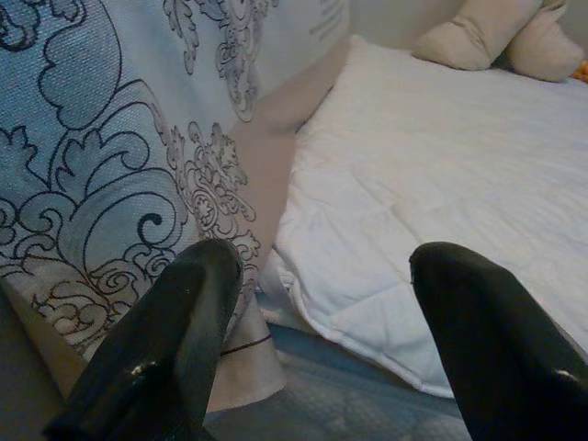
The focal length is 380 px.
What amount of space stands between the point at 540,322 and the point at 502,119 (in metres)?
0.855

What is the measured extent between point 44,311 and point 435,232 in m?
0.366

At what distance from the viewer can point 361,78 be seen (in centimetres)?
87.0

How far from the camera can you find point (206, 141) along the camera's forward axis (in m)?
0.322

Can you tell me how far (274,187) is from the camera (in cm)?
42.7

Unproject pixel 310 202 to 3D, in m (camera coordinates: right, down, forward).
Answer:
(0.016, -0.021, 0.435)

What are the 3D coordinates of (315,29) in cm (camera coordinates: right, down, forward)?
(3.6, -35.1, 68.5)

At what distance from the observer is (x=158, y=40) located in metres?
0.240

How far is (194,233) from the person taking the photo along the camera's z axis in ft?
0.817

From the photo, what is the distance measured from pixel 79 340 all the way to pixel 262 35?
0.394 metres

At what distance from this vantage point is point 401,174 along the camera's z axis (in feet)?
1.717

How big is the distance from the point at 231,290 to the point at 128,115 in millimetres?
147

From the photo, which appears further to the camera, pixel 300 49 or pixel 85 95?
pixel 300 49

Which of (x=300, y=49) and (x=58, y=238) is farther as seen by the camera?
(x=300, y=49)

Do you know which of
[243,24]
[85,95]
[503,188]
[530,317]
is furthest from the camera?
[503,188]

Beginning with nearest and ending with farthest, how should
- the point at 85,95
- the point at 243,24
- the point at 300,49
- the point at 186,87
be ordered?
the point at 85,95 < the point at 186,87 < the point at 243,24 < the point at 300,49

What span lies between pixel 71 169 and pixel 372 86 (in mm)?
764

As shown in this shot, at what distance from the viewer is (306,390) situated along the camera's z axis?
0.369 meters

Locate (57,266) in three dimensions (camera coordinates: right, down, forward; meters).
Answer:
(-0.128, 0.025, 0.199)

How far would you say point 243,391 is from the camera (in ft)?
1.075

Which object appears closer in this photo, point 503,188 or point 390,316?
point 390,316

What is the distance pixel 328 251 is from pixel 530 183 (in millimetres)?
367

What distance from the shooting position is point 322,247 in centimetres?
37.6
